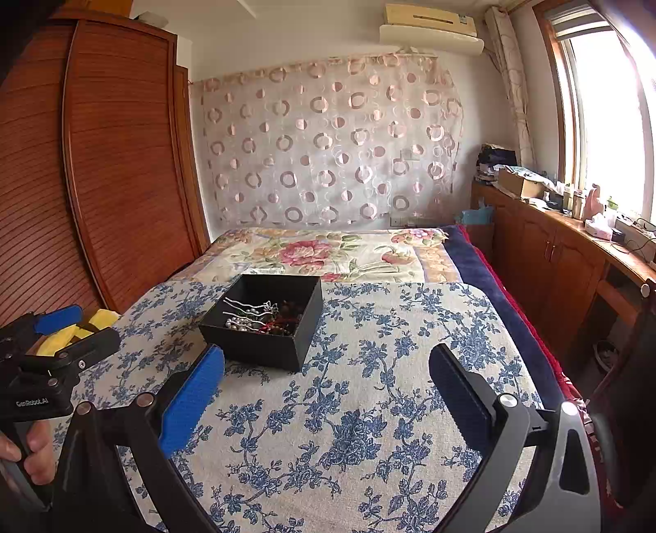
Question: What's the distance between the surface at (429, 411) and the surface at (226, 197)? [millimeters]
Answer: Approximately 2380mm.

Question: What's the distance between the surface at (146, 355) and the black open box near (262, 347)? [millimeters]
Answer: Approximately 213mm.

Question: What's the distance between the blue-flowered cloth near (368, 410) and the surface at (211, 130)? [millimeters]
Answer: Approximately 2447mm.

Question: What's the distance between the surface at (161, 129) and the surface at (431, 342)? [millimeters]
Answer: Approximately 1458mm.

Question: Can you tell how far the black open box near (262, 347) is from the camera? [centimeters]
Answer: Looks like 26.6cm.

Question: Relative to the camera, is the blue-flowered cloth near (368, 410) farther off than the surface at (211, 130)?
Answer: no

